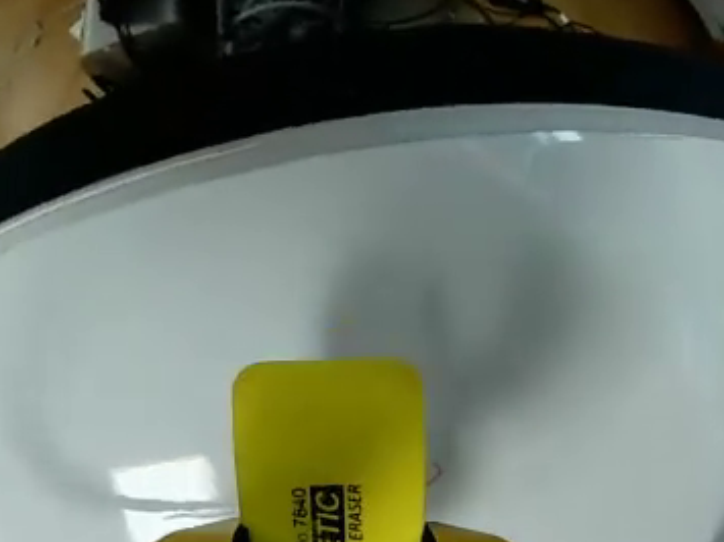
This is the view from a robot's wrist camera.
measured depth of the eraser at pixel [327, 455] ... 9.0 cm
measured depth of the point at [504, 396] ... 17.8 cm
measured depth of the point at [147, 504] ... 15.7 cm
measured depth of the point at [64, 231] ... 17.2 cm
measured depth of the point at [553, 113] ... 20.2 cm
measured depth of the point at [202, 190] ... 18.1 cm
